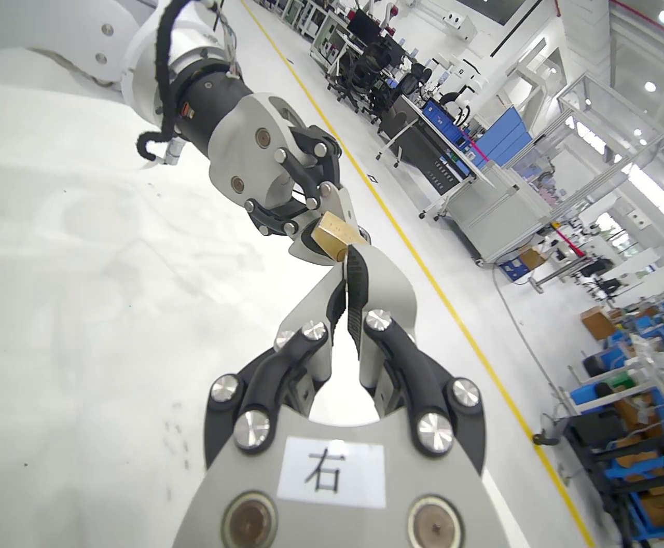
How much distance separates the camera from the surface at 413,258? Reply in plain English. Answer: 2.16 metres from the camera.
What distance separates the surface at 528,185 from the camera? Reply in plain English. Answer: Approximately 2.54 metres.
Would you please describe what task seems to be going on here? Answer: Two robot grippers seem to be passing a small gold-coloured object from one to the other.
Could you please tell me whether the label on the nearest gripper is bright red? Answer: No, it is white.
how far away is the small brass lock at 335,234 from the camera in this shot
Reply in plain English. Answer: The small brass lock at 335,234 sits about 0.15 metres away.
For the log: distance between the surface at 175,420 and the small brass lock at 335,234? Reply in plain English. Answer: Somewhere around 0.23 metres.
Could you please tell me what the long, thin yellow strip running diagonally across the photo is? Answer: It is a yellow line marked on the floor.
